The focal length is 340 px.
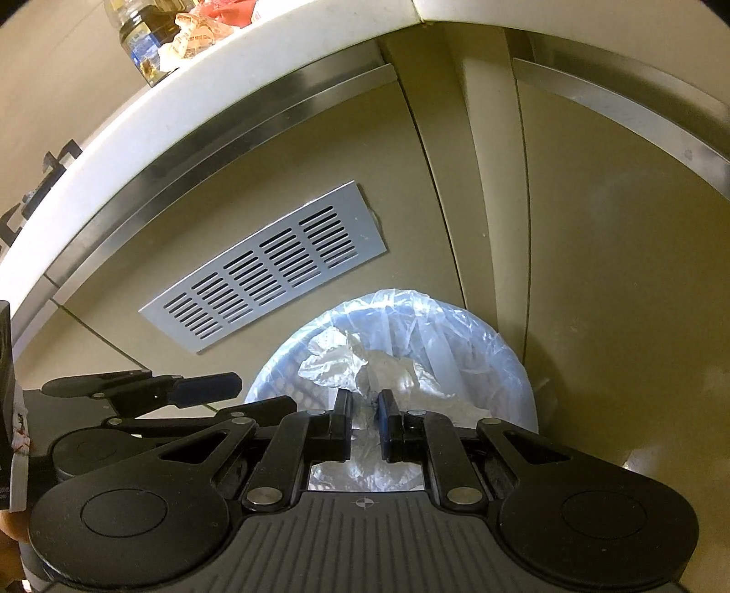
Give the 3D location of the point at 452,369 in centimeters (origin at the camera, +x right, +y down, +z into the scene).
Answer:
(8.2, 4.6, 29.6)

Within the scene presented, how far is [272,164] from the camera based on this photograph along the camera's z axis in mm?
222

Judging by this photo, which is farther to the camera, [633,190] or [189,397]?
[189,397]

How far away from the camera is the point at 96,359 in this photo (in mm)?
296

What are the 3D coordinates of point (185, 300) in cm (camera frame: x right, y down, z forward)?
(-15.9, -1.6, 28.6)

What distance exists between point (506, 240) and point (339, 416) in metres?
0.258

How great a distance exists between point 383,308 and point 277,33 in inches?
9.18

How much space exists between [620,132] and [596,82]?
2.3 centimetres

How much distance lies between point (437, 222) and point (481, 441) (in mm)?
250

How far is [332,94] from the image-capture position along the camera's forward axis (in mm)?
192

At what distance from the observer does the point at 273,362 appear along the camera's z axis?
1.039ft

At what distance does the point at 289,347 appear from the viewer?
1.051 feet

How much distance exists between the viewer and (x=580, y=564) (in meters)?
0.034

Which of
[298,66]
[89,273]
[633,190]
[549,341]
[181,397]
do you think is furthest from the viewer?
[549,341]

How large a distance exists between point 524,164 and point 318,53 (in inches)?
5.75

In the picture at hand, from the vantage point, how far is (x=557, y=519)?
0.046m

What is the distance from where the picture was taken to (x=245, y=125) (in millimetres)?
192

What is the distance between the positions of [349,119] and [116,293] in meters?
0.247

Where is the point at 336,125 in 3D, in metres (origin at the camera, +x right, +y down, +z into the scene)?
(-0.016, -0.133, 0.212)

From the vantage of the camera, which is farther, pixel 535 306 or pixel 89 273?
pixel 535 306

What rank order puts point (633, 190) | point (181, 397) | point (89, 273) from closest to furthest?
point (633, 190) → point (181, 397) → point (89, 273)

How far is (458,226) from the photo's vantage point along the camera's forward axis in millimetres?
309
